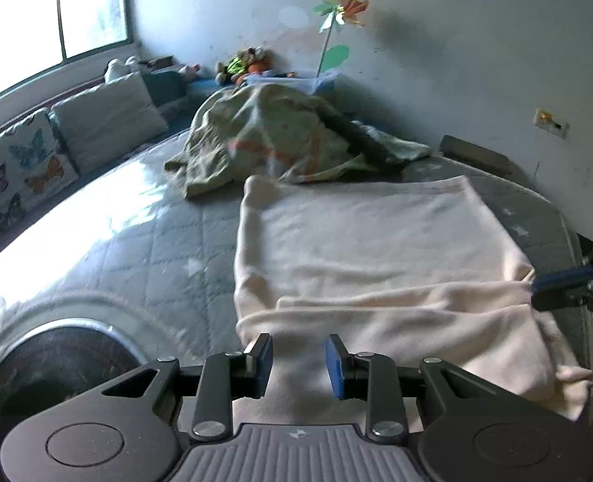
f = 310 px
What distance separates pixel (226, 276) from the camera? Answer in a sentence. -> Pixel (226, 276) is at a depth of 25.6 cm.
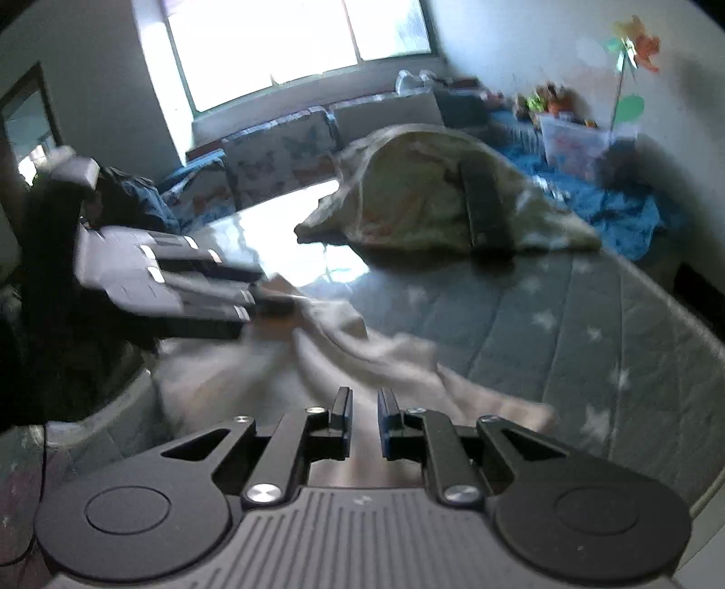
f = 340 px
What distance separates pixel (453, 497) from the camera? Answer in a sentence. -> Pixel (453, 497) is at a depth of 5.4 cm.
